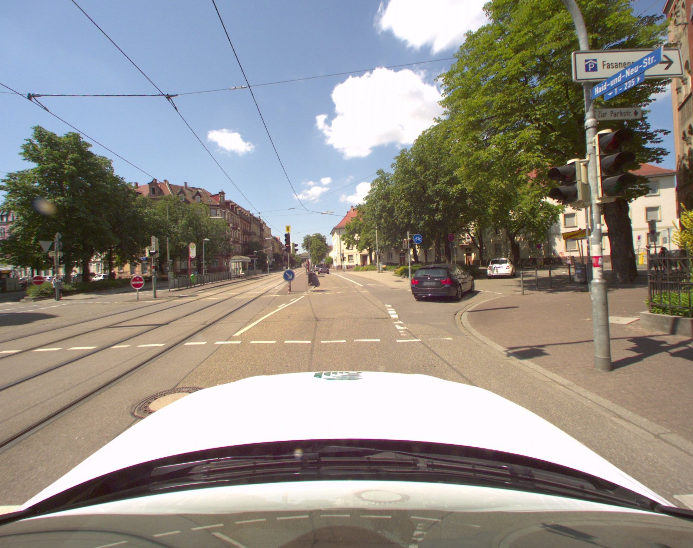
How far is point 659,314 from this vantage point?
5545mm

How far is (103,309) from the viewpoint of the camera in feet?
40.2

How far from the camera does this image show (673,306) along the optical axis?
5.32 metres

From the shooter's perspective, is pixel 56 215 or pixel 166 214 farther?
pixel 166 214

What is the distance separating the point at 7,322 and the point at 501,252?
53850mm

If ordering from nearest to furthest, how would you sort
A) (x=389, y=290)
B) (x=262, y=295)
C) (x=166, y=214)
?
(x=262, y=295), (x=389, y=290), (x=166, y=214)

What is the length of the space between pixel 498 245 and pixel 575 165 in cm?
5007

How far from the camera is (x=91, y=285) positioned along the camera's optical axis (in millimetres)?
23922

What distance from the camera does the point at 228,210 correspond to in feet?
228

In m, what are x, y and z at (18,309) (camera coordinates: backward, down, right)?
(-14.16, 1.77, -16.51)

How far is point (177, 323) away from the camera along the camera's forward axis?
8.20m

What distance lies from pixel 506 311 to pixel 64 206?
29093 millimetres

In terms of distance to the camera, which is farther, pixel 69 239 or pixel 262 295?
pixel 69 239

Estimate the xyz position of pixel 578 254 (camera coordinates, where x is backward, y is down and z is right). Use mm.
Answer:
(-38187, -2503, 29071)

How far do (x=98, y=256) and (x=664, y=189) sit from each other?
64035 millimetres

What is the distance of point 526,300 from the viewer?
1038 centimetres

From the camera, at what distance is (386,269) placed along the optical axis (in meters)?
43.4

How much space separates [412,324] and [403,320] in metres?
0.61

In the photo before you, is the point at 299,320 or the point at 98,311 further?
the point at 98,311

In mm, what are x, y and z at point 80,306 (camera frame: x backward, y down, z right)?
(-14158, 1585, -13269)

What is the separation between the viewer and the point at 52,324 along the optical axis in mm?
8857

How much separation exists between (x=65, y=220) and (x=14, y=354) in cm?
2348

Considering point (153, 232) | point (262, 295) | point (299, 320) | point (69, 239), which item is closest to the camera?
point (299, 320)
